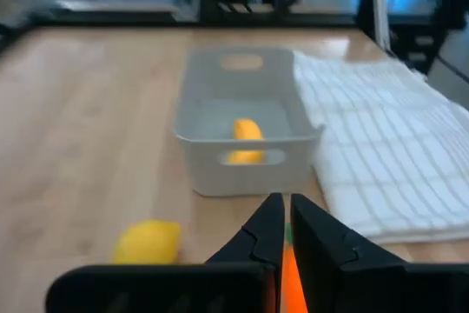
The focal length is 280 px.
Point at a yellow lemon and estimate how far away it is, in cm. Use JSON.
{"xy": [148, 246], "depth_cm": 20.5}
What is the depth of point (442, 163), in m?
0.32
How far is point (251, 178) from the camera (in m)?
0.27
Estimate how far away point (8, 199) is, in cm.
27.1
